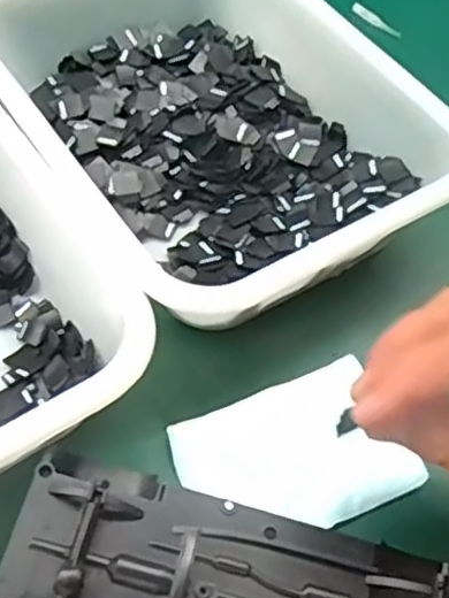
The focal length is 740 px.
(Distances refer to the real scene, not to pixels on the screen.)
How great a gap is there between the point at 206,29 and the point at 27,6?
0.110m

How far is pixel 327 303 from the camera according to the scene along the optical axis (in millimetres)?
378

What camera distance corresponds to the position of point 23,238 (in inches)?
14.39

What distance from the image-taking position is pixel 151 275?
0.307m

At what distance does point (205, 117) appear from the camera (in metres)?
0.427

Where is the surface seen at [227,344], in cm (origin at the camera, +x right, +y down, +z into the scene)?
(0.1, 2.2, 35.6)

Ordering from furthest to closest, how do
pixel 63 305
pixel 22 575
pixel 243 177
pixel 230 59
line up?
pixel 230 59 > pixel 243 177 > pixel 63 305 > pixel 22 575

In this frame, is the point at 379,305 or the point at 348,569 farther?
the point at 379,305

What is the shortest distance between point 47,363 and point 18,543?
0.102 m

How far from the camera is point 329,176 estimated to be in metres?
0.406

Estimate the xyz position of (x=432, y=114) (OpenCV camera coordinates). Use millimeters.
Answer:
(103, -92, 373)

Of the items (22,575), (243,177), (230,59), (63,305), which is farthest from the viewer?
(230,59)

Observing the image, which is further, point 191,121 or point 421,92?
point 191,121

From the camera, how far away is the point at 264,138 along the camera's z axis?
42.4 cm

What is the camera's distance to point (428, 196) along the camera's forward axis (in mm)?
343

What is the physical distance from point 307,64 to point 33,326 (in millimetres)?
219

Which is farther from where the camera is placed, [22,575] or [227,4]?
[227,4]

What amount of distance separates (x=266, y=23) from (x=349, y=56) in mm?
75

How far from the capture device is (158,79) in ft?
1.431

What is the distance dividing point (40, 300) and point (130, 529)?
143 millimetres

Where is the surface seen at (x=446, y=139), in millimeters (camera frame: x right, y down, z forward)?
(109, -78, 367)

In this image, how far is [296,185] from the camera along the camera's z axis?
41.1 cm

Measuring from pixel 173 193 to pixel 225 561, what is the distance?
0.213 metres
